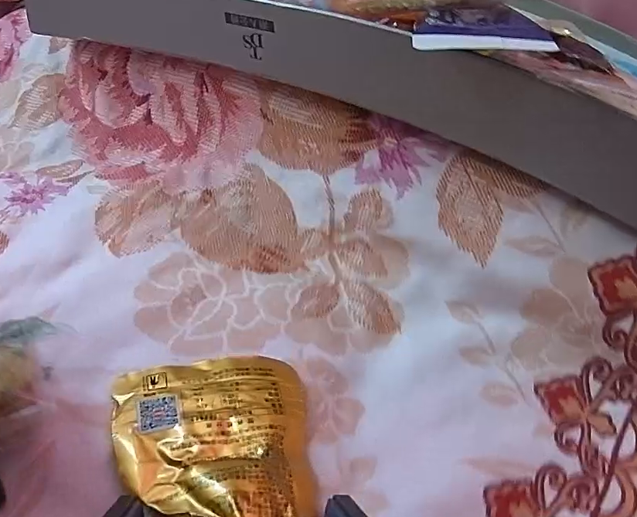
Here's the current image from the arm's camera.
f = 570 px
For pixel <590, 267> versus the floral bedspread at <306, 273>, closer to the camera is pixel <590, 267>.
The distance between the camera and pixel <625, 39> comes out to 34.3 cm.
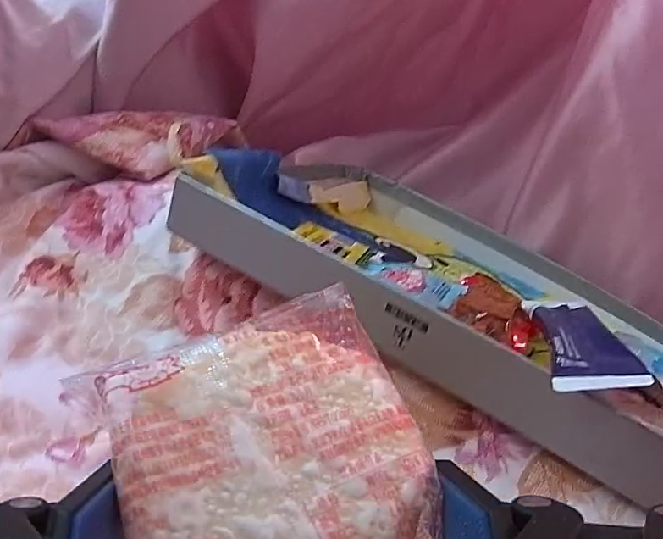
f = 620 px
For pixel <517, 110> versus pixel <24, 180>, closer to the camera is pixel <24, 180>.
The distance between the camera and pixel <405, 454> comes out to 12.6 cm.
